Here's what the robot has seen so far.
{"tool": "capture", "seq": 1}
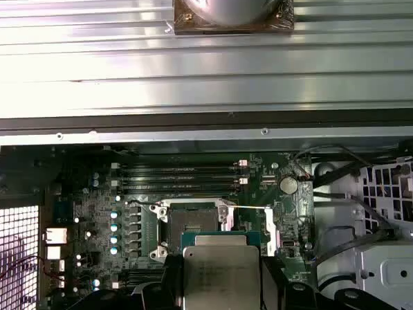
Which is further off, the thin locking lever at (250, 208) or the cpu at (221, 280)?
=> The thin locking lever.
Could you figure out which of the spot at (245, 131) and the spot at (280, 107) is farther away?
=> The spot at (280, 107).
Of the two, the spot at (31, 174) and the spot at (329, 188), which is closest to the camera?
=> The spot at (31, 174).
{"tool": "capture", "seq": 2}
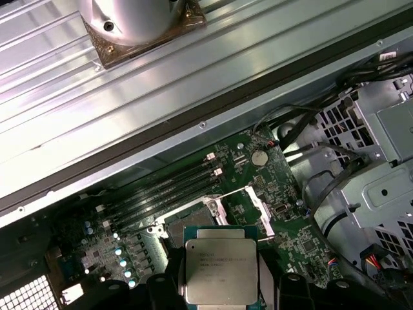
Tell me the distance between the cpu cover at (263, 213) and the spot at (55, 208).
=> 23.3 cm.
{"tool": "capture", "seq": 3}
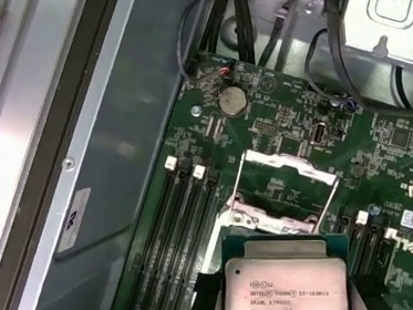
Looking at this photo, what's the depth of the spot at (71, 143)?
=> 17.8 cm.
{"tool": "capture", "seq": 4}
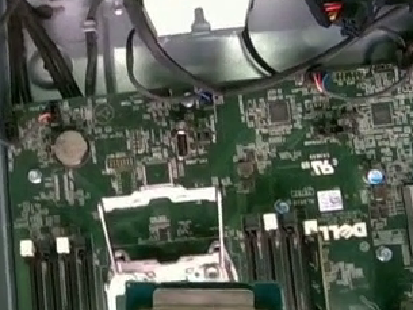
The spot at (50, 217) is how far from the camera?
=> 30.9 cm.
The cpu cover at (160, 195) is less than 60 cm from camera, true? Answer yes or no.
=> Yes.
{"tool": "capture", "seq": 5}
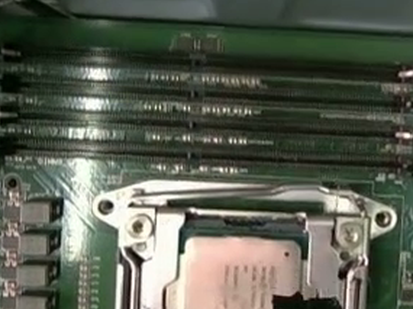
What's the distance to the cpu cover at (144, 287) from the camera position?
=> 19.6 cm.
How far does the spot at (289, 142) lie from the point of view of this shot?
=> 19.3 cm.
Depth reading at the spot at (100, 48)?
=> 19.5 cm.
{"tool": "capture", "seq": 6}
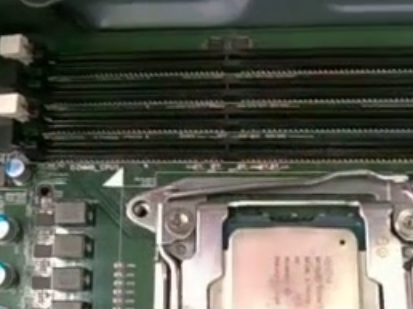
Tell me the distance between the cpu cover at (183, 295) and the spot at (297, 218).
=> 4.3 cm.
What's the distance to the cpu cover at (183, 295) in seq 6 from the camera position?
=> 18.8 cm.
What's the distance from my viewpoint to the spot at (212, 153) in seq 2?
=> 30.5 cm.
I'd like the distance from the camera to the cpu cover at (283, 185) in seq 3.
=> 31.1 cm.
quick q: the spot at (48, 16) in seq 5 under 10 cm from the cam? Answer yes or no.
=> No.
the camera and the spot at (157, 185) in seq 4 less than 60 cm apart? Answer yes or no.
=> Yes.
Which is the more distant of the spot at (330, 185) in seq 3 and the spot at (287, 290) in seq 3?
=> The spot at (330, 185) in seq 3.
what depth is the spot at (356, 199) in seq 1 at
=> 32.7 cm.
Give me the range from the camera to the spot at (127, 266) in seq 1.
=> 31.7 cm.
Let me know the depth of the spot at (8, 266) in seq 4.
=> 30.0 cm.
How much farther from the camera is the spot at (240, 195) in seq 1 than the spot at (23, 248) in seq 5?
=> 12.7 cm.
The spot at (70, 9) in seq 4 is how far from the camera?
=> 32.9 cm.
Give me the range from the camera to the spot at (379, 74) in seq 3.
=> 31.4 cm.
